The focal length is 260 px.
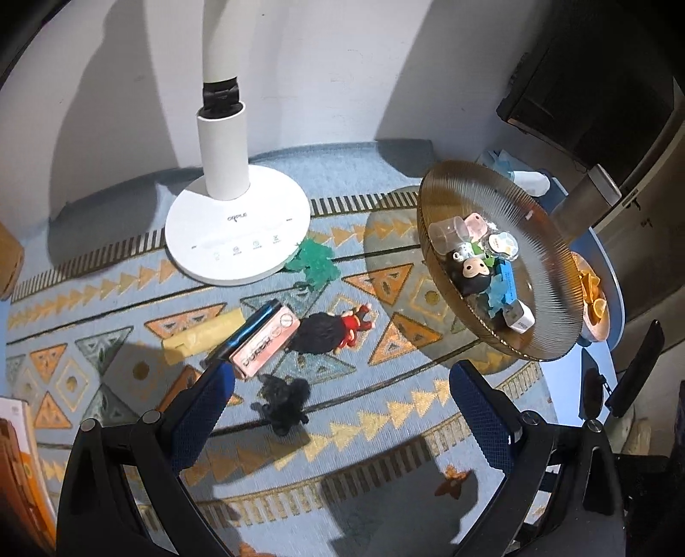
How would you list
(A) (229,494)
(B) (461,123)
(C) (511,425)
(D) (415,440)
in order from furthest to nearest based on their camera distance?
1. (B) (461,123)
2. (D) (415,440)
3. (A) (229,494)
4. (C) (511,425)

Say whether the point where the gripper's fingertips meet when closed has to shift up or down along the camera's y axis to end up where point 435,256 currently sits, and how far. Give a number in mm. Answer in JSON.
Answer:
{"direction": "up", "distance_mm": 59}

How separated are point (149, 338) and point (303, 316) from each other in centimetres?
15.0

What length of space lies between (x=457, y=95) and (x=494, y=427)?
412mm

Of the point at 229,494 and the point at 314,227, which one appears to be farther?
the point at 314,227

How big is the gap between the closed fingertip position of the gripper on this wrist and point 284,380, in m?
0.100

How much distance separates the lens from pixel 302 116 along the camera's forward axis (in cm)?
27.3

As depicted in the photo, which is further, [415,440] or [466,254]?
[466,254]

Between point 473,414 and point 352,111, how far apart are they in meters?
0.344

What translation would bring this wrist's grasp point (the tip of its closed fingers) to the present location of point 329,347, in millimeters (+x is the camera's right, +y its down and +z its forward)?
(-8, 16, 82)

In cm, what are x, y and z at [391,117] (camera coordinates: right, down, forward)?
(7.4, -23.6, 31.0)

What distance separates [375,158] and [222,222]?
241mm

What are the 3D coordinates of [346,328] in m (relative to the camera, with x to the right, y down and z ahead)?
(0.006, 0.036, 0.219)

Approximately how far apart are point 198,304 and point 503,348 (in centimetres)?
27.8

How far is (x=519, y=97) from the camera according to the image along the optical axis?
0.190m

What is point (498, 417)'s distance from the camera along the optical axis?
66 millimetres

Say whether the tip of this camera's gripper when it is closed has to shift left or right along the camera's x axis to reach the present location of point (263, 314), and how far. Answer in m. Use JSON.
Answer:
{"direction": "left", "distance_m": 0.061}

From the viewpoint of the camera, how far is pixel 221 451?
167 mm

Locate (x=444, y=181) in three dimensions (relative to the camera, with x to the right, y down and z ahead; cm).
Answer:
(13.6, -13.4, 30.3)

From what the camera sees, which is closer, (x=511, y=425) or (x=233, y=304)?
(x=511, y=425)

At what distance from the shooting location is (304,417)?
0.642 ft

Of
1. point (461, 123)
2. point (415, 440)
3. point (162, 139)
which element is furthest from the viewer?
point (461, 123)

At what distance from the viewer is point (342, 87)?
0.249 metres

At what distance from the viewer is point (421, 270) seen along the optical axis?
28.8 centimetres

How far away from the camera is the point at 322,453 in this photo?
18.5 cm

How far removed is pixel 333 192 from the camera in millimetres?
314

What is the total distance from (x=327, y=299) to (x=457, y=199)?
24.3 cm
